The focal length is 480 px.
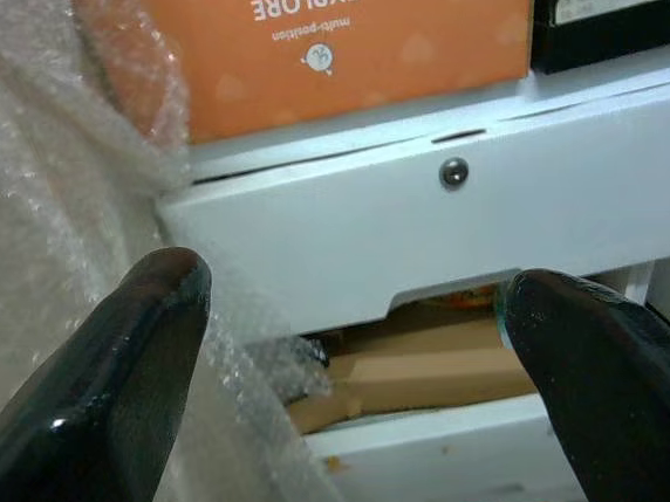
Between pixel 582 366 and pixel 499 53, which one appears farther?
pixel 499 53

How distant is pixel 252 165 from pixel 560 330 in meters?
0.295

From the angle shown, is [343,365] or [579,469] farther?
[343,365]

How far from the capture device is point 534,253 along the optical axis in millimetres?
392

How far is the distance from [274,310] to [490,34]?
9.89 inches

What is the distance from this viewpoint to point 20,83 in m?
0.191

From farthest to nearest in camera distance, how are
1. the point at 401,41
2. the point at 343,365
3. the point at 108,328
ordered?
the point at 343,365, the point at 401,41, the point at 108,328

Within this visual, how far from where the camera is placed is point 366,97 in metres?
0.325

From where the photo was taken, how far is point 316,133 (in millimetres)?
341

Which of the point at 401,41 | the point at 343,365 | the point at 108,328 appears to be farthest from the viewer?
the point at 343,365

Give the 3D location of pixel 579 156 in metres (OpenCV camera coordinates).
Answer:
(0.178, -0.069, 0.346)

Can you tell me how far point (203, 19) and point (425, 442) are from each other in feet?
1.418

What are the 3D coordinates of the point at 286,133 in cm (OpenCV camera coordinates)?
(-3.5, -8.3, 33.8)

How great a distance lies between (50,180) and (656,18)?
1.194ft

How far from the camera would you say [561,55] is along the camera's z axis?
314 millimetres

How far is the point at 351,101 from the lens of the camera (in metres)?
0.326

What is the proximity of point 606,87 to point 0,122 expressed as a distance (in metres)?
0.363

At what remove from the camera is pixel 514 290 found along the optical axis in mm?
102

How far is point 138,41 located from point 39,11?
0.189 feet

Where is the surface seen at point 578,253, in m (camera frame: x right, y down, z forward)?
(0.203, 0.002, 0.397)

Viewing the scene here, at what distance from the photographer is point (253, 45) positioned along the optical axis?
299 millimetres

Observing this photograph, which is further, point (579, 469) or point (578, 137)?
point (578, 137)

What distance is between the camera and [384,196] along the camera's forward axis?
34.8 centimetres
